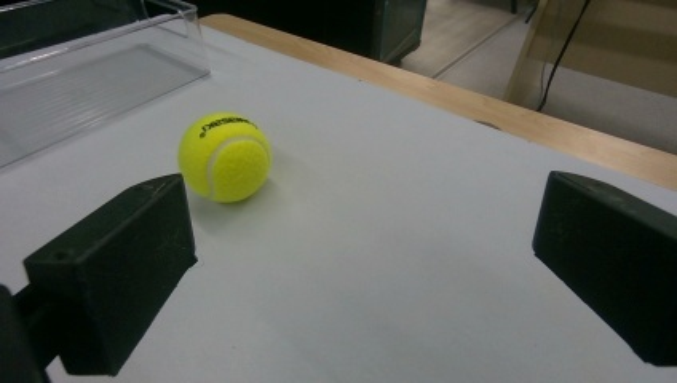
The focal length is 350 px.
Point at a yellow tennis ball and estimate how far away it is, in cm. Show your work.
Location: (224, 147)
Edge pixels: (179, 157), (270, 157)
Span in the image = 270 - 179 = 91 px
Real span ≈ 6.3 cm
Depth = focal length × real span / span in the image = 350 × 6.3 / 91 = 24.2 cm
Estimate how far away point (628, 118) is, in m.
1.66
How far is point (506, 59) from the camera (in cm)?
215.3
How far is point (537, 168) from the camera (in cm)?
30.4
